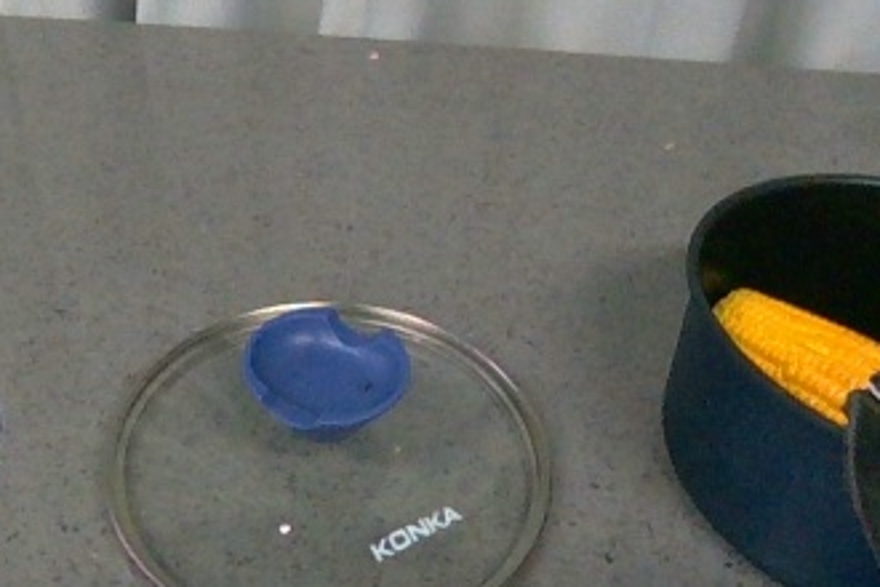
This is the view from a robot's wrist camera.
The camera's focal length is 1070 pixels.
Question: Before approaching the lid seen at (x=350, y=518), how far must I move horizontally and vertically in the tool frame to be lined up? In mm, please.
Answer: right: 5, down: 231

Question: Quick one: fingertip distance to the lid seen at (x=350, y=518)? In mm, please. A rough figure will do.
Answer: 303

